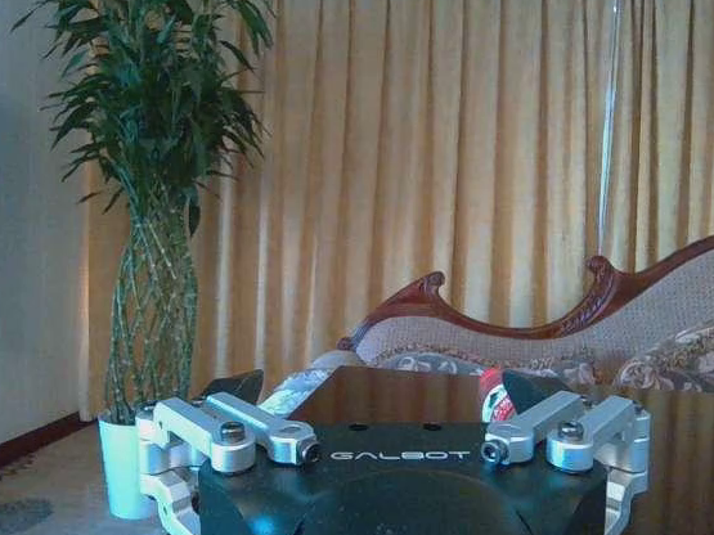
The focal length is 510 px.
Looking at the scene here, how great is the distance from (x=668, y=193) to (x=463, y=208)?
2.884ft

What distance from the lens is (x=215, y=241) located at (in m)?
2.47

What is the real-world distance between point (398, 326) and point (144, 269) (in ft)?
3.11

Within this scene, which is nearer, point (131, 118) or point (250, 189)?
point (131, 118)

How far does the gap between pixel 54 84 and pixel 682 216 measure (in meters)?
2.88

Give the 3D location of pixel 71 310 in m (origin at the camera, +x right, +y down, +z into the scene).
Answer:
(-1.430, 0.216, 2.529)

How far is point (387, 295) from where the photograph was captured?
92.54 inches

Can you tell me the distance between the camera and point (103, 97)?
5.502 ft

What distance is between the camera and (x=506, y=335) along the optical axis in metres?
1.76

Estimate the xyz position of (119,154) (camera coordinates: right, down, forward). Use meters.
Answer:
(-0.832, -0.394, 1.762)

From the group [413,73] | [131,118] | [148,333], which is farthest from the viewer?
[413,73]

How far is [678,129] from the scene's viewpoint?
2.16 metres

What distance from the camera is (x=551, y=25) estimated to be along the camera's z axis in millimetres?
2224

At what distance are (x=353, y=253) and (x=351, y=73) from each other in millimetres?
847

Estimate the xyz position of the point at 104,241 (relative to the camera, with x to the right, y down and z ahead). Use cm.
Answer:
(-129.7, -13.6, 259.8)

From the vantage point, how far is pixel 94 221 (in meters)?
2.59

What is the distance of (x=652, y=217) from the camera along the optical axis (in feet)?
7.18

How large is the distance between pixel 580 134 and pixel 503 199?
0.43 m

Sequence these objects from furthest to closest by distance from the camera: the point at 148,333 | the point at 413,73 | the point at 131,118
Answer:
the point at 413,73
the point at 148,333
the point at 131,118

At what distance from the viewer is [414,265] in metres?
2.34

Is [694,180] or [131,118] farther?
[694,180]

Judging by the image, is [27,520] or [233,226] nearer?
[27,520]

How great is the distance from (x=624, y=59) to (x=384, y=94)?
105.5cm
